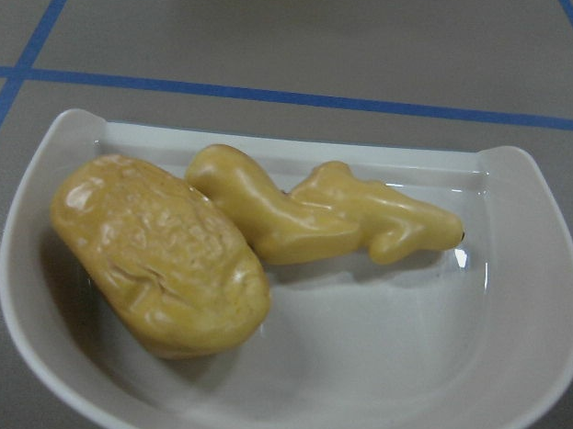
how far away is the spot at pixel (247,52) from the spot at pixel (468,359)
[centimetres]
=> about 22.6 centimetres
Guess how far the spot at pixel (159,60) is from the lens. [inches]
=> about 10.9 inches
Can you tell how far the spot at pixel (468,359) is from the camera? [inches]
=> about 7.5 inches
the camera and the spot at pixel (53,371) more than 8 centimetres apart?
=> yes
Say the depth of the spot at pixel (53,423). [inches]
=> about 6.5 inches
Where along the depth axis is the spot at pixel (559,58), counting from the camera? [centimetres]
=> about 31.6 centimetres
